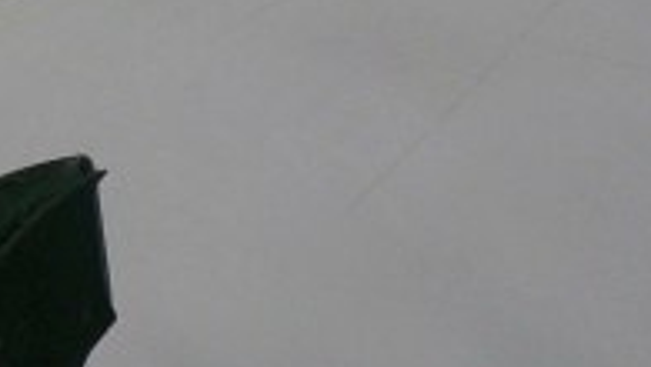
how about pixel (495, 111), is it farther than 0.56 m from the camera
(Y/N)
N.
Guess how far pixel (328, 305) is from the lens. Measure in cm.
Approximately 20.4 cm.
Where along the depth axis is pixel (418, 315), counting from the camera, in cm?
Approximately 19.9 cm.
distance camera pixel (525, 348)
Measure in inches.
Approximately 7.4 in.
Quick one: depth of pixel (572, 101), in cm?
Approximately 27.3 cm.
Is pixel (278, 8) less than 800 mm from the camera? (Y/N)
Y.
